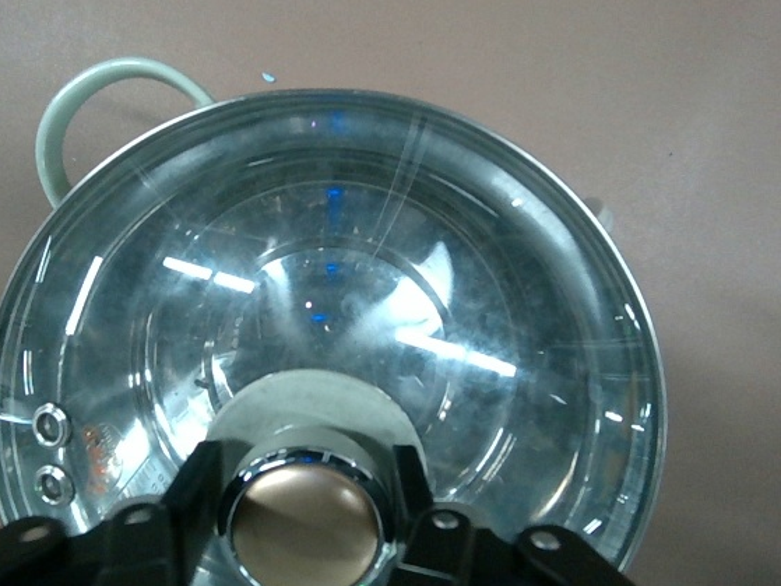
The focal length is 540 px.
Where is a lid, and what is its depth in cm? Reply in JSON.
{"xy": [453, 297], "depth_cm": 24.2}
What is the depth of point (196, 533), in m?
0.136
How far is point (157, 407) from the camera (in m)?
0.241
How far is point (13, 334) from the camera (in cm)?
18.8
